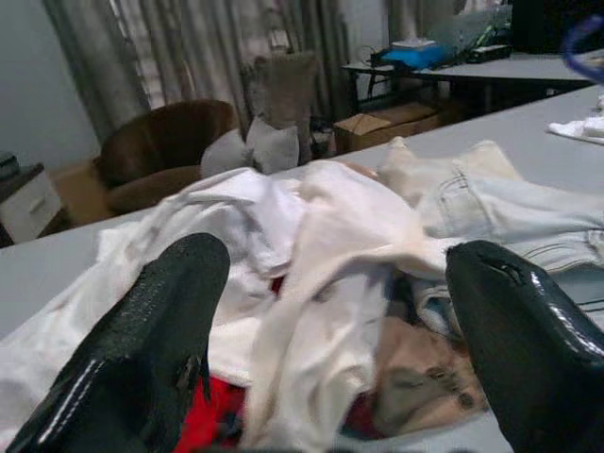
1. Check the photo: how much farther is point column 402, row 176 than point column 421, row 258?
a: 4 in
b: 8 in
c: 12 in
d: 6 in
b
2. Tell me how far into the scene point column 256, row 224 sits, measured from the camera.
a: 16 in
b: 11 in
b
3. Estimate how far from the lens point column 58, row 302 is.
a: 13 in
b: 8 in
a
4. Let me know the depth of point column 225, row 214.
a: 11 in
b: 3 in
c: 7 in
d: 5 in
a
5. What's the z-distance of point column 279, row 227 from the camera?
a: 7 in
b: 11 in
b
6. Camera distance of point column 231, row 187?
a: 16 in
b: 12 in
b
